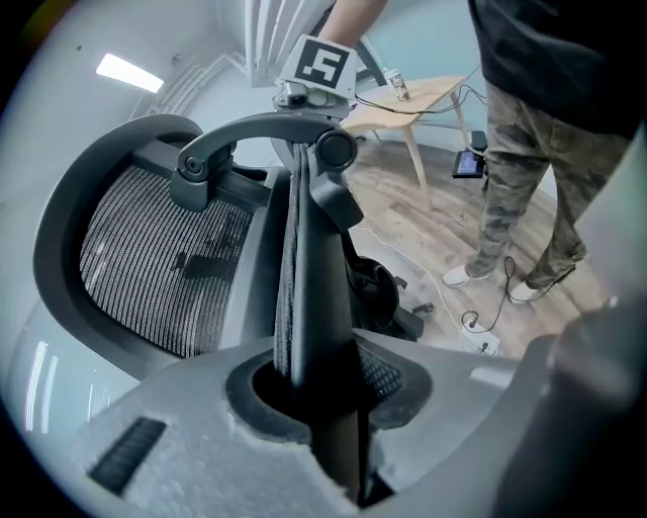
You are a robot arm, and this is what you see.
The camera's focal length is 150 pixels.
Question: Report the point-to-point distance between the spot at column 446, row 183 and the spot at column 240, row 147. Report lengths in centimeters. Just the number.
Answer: 345.0

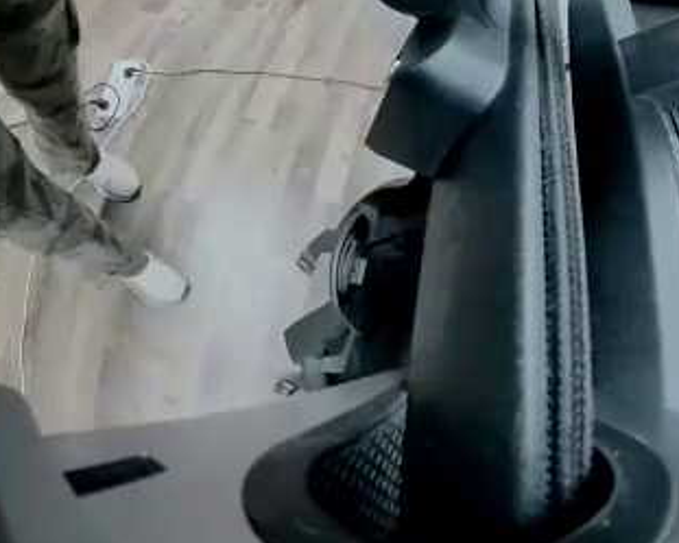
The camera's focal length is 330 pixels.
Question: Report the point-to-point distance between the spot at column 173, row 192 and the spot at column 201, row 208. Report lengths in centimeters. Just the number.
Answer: 10.4

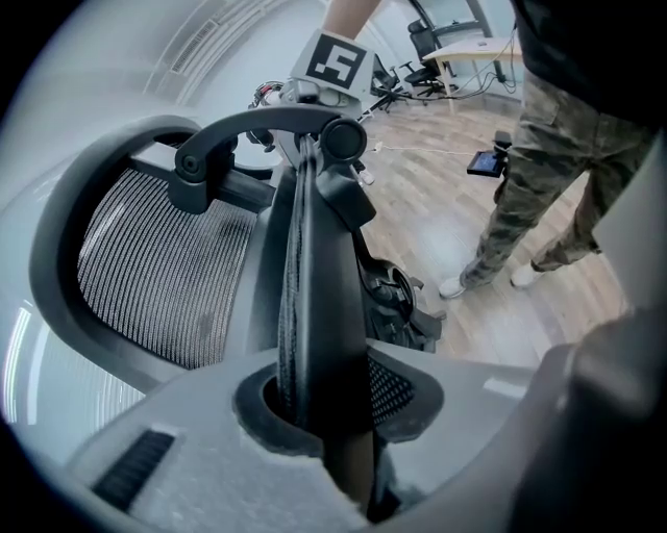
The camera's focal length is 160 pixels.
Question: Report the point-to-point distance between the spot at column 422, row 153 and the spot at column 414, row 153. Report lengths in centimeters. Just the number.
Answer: 10.1

